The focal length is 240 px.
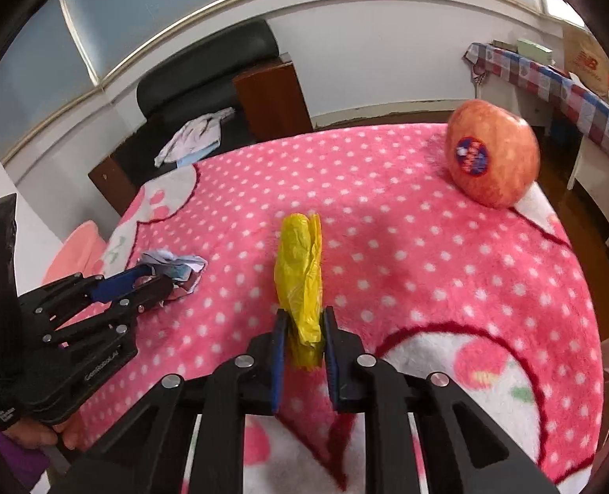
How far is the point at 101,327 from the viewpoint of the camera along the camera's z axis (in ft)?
0.31

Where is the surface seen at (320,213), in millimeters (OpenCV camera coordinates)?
(12, -26, 184)

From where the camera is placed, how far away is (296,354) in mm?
108

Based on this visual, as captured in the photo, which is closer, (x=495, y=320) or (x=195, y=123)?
(x=495, y=320)

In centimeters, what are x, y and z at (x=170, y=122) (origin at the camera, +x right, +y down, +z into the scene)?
(-68.3, -64.3, 97.9)

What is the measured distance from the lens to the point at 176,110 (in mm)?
962

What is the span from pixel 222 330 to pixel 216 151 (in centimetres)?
71.9

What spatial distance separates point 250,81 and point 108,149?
1.20m

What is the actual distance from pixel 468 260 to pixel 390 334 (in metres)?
0.07

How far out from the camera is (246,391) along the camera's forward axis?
0.216 feet

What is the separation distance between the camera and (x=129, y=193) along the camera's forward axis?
777 mm

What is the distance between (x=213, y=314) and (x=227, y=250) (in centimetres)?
5.4

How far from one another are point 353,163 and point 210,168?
17.9 centimetres

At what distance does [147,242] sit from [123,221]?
10.6 cm

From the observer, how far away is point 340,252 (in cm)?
15.8

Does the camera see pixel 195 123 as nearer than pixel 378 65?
Yes

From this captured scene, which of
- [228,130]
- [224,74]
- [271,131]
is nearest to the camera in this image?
[271,131]

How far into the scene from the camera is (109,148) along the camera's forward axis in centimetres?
105.8

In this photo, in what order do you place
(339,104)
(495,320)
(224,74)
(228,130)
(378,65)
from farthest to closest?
1. (339,104)
2. (378,65)
3. (224,74)
4. (228,130)
5. (495,320)

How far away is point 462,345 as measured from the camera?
0.10m

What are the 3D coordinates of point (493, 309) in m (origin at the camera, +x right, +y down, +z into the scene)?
(0.106, 0.034, 0.102)

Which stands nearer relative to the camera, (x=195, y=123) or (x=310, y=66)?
(x=195, y=123)

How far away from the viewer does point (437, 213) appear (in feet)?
0.50
